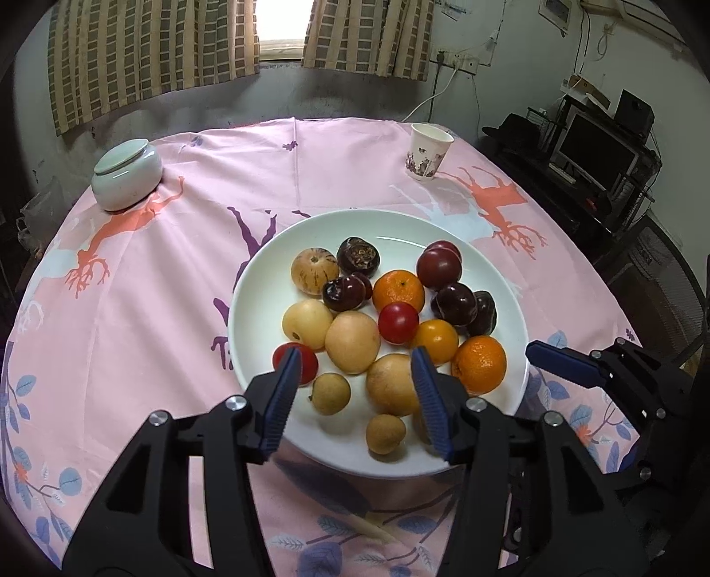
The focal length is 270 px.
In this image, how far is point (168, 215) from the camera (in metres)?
0.300

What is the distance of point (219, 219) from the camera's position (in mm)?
303

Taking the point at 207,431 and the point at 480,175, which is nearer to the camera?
the point at 207,431

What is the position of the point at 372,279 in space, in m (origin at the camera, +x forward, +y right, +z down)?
(0.262, 0.017, -0.002)

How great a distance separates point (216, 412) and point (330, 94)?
112.2 centimetres

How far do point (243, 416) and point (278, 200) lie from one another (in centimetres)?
32.0

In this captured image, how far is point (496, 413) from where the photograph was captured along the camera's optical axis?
2.72 inches

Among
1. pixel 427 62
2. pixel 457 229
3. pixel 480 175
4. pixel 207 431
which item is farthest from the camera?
pixel 427 62

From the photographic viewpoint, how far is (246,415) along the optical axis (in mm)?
70

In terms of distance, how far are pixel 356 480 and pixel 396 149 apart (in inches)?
20.69

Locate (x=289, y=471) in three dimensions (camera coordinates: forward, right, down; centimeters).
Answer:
(15.0, -4.5, 13.0)

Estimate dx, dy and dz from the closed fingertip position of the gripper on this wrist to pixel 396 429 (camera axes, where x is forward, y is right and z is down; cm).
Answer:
(1.5, 2.5, 5.4)

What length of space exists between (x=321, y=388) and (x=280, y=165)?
0.361m

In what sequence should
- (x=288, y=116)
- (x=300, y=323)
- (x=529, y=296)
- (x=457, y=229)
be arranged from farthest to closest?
(x=288, y=116)
(x=457, y=229)
(x=529, y=296)
(x=300, y=323)

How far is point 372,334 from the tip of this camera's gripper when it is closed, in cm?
5.9

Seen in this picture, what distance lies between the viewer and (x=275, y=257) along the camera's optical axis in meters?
0.239

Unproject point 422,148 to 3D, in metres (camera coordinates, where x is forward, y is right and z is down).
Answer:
(0.380, 0.105, -0.206)

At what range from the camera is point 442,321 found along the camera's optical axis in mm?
200

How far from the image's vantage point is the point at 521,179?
93.1 centimetres

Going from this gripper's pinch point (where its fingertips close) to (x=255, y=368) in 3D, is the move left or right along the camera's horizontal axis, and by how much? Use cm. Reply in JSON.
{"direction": "left", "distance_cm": 7.0}

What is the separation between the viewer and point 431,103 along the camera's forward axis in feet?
3.186

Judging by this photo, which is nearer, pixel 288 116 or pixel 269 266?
pixel 269 266

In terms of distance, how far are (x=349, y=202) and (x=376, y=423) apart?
28.3 centimetres

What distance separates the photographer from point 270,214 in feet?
1.048

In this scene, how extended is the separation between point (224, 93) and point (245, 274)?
3.160 feet

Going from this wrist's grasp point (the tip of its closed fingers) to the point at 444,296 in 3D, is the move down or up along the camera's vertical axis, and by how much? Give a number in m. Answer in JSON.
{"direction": "up", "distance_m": 0.023}

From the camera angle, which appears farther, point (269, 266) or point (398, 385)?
point (269, 266)
